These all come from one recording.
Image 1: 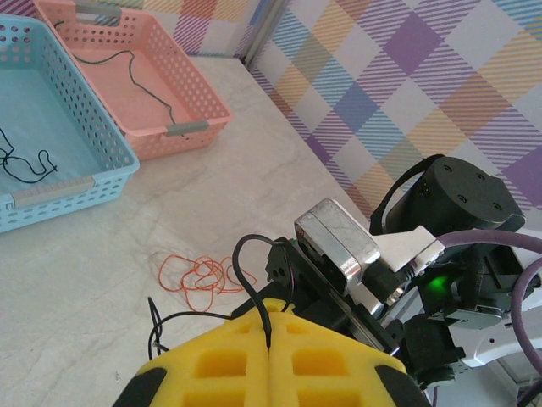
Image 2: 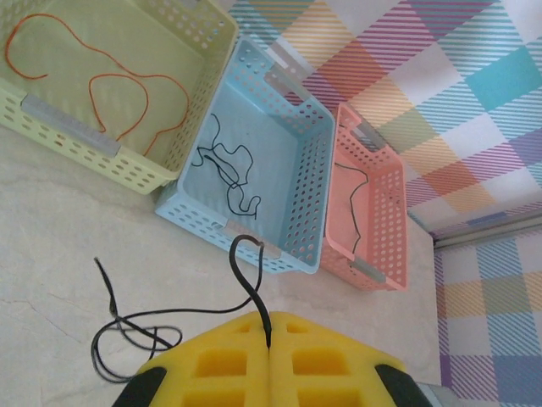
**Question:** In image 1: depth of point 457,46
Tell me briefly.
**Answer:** 628 millimetres or so.

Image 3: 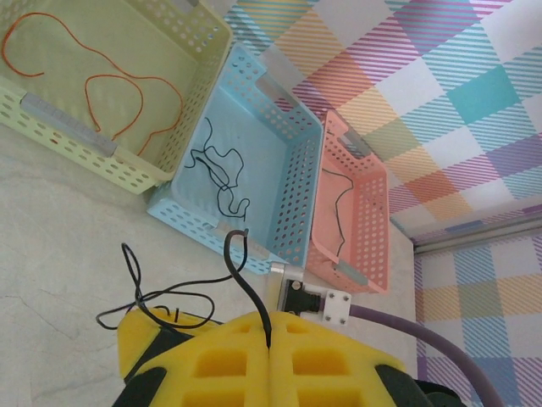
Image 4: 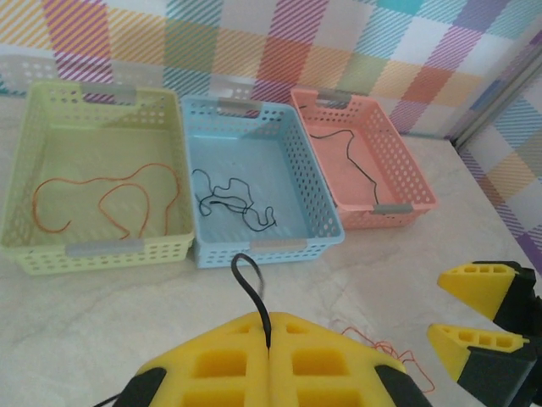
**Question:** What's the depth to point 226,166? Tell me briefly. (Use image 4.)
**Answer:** The camera is 595 millimetres from point 226,166.

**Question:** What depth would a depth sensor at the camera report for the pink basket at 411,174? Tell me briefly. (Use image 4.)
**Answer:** Estimated at 630 millimetres.

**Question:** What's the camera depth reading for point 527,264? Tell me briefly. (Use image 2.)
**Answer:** 742 millimetres.

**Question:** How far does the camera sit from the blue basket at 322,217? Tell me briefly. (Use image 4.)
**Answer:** It's about 520 millimetres away.

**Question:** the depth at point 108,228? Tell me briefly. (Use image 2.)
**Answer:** 355 millimetres from the camera.

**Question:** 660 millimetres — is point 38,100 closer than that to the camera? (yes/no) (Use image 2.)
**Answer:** yes

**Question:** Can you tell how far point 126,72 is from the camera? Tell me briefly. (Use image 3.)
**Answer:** Estimated at 435 millimetres.

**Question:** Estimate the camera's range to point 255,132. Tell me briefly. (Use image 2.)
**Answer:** Roughly 549 millimetres.

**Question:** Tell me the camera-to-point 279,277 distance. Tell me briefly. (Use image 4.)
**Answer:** The depth is 497 millimetres.

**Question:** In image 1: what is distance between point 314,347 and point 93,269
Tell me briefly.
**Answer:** Looks like 403 millimetres.

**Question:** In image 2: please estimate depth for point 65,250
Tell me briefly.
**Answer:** The camera is 322 millimetres from point 65,250.

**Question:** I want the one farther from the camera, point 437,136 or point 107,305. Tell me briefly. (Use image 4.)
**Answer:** Looks like point 437,136.

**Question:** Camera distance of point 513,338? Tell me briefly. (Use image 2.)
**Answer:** The depth is 690 millimetres.

